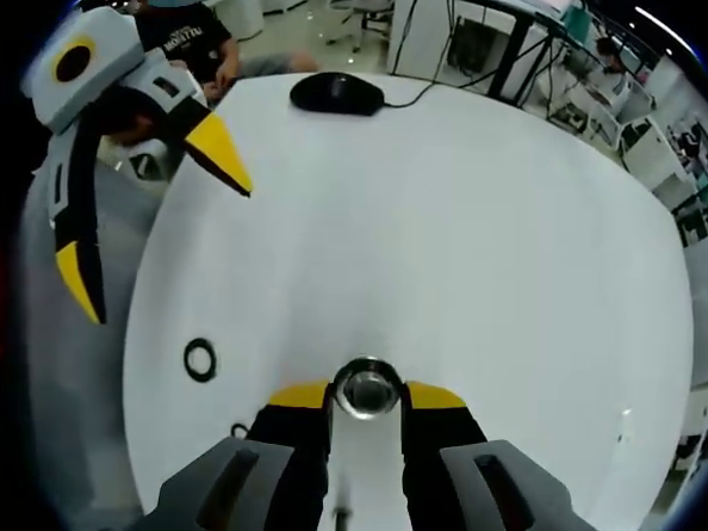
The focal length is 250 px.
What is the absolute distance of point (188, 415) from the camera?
15.0cm

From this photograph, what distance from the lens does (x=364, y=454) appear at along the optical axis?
0.479ft

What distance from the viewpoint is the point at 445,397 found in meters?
0.082

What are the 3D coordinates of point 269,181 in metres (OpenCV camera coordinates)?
(-0.079, -0.079, 0.220)

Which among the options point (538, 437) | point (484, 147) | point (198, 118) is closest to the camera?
point (198, 118)

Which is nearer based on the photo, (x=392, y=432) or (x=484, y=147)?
(x=392, y=432)

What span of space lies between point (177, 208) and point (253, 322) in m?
0.155

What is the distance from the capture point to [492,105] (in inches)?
10.73

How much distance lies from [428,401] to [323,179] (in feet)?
0.646

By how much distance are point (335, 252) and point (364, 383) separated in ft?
0.363

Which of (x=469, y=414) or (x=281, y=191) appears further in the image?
(x=281, y=191)

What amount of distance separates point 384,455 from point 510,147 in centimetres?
34.7

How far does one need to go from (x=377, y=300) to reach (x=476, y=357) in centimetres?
9.0

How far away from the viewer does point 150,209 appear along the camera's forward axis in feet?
0.687

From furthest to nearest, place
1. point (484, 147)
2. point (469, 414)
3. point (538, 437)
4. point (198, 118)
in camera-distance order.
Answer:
point (484, 147) > point (538, 437) > point (198, 118) > point (469, 414)

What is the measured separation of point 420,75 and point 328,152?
1.759 metres

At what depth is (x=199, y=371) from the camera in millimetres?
163

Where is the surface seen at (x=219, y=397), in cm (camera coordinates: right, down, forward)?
(-10.5, 10.2, 15.7)

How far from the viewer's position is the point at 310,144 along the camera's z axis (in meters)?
0.235

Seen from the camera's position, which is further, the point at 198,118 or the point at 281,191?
the point at 281,191

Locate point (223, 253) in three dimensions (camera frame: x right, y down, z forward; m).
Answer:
(-0.112, -0.011, 0.196)

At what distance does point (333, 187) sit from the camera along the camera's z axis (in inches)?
8.51

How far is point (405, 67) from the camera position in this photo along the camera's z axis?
134.1cm
